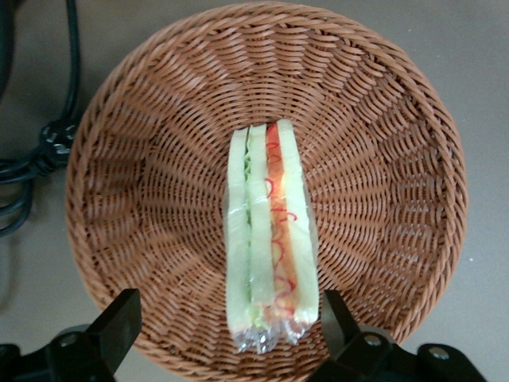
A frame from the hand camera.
Please compare the basket and the sandwich and say which is nearer to the camera.
The sandwich
Measure the width of the sandwich from the image. Spell it out.
Two inches
Could you work out the distance between the sandwich at [270, 239] and the basket at [144, 143]? Spell it out.
Six inches
